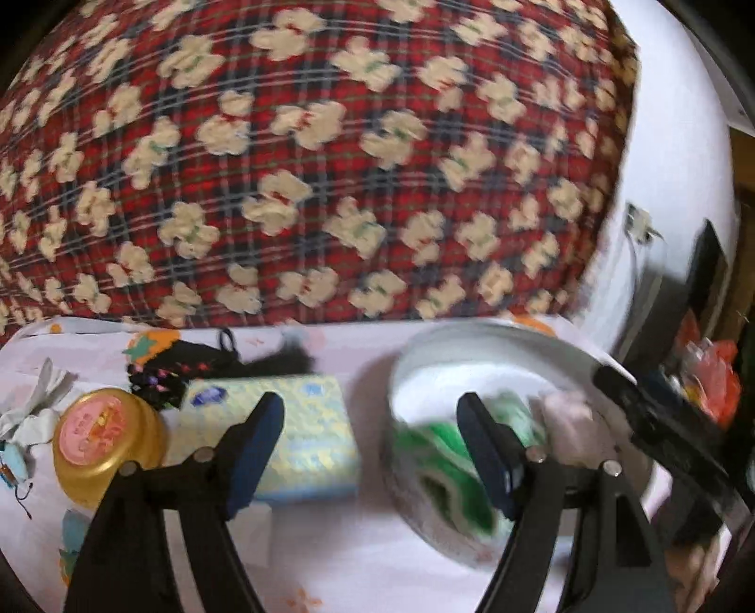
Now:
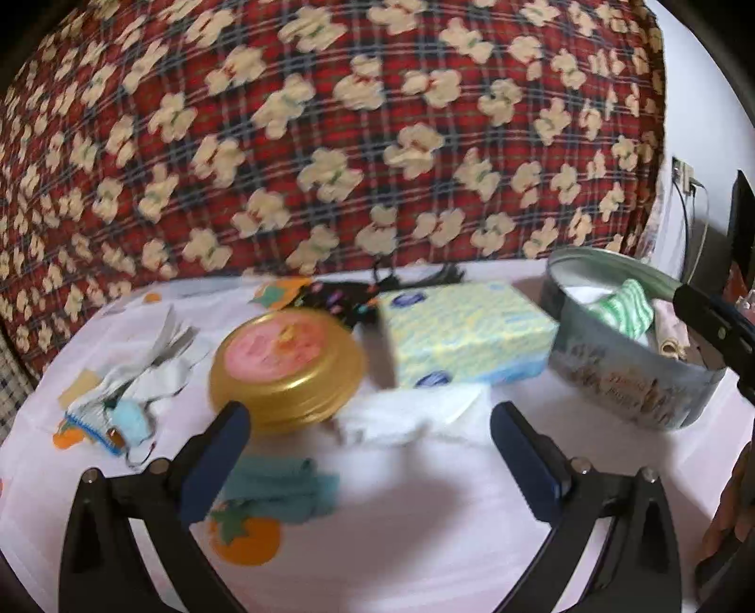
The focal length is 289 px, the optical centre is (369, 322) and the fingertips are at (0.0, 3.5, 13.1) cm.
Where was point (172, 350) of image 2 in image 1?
[51, 398]
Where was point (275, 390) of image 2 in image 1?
[79, 472]
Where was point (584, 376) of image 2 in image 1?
[407, 510]
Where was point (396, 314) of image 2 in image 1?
[186, 415]
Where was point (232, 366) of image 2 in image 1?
[63, 440]
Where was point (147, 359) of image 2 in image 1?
[28, 407]
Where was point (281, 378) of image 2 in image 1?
[84, 465]
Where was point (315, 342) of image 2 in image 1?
[114, 435]
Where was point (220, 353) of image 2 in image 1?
[62, 422]
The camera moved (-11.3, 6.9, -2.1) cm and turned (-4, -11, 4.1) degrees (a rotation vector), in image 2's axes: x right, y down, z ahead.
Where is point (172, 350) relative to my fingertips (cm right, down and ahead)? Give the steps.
Same point in image 1: (51, 398)
Lens distortion: too large to triangulate
Depth ≈ 25.5 cm
Right of the camera ≈ -20.9 cm
Down from the camera ≈ 3.0 cm
Offset = (right, down, depth) − fingertips = (-20.9, 3.0, 25.5) − (0.0, 3.5, 13.1) = (-20.9, -0.5, 12.4) cm
Would closing now pinch that exact spot? no
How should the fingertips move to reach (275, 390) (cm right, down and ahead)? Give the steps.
Same point in image 1: (79, 472)
Lens distortion: too large to triangulate
Depth ≈ 16.1 cm
Right of the camera ≈ -5.5 cm
Down from the camera ≈ 4.0 cm
Offset = (right, down, depth) − fingertips = (-5.5, 4.0, 16.1) − (0.0, 3.5, 13.1) = (-5.5, 0.5, 3.0) cm
Would closing now pinch that exact spot? no
